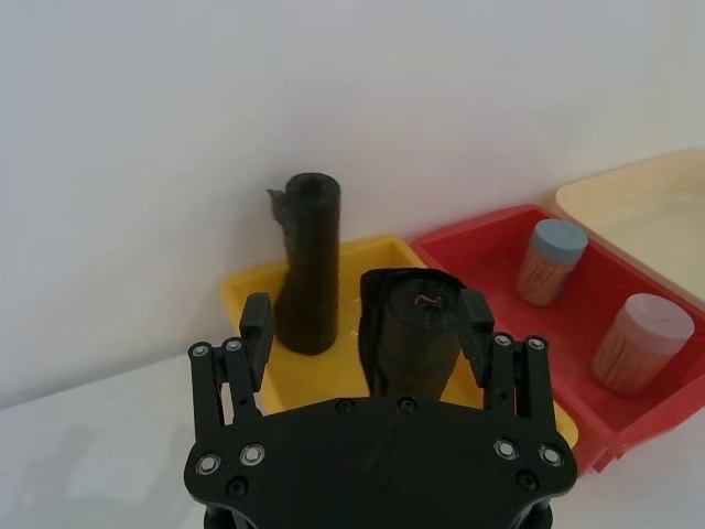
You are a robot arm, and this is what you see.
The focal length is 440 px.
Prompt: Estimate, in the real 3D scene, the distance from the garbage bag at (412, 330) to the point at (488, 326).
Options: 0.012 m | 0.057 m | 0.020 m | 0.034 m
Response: 0.057 m

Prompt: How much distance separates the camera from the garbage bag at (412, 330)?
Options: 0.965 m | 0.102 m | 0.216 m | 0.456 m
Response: 0.216 m

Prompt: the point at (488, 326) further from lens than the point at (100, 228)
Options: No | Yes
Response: No

